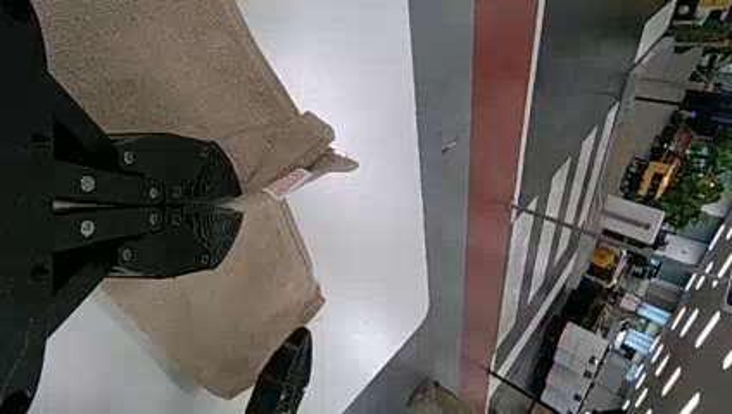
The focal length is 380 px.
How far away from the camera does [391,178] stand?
52.0 centimetres

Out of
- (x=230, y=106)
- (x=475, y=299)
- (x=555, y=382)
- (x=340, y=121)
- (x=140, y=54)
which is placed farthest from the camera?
(x=555, y=382)

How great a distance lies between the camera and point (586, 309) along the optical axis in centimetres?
769.4

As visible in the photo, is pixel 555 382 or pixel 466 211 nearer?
pixel 466 211

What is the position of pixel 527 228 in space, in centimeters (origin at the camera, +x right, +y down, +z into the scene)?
(175.6, 25.2, 406.2)

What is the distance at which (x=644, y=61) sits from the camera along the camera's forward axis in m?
5.560

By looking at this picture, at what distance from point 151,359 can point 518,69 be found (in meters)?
2.928

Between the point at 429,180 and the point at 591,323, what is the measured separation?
24.200ft

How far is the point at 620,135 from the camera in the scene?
622.8 centimetres

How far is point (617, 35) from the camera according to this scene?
4.233 metres

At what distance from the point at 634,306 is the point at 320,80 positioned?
10.752 metres

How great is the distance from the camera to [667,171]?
293.25 inches

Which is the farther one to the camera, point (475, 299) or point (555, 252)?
point (555, 252)

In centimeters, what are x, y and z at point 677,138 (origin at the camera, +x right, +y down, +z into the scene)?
(784.5, -168.0, 932.0)

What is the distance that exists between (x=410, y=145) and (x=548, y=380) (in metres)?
8.061

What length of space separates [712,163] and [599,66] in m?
7.582

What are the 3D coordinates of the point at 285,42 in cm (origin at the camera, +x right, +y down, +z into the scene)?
(-7.3, -14.9, 33.9)

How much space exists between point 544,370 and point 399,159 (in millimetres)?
8146

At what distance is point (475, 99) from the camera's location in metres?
2.397

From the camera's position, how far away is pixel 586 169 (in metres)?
5.186

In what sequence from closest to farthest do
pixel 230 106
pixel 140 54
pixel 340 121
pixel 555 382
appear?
1. pixel 140 54
2. pixel 230 106
3. pixel 340 121
4. pixel 555 382

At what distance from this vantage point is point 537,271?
16.461 feet

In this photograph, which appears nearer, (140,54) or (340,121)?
(140,54)
